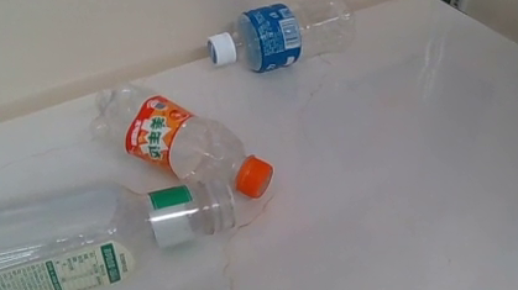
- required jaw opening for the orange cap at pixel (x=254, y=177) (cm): 2.5
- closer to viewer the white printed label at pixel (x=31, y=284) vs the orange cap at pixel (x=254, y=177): white printed label
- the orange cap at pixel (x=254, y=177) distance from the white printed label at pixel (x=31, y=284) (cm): 16.4
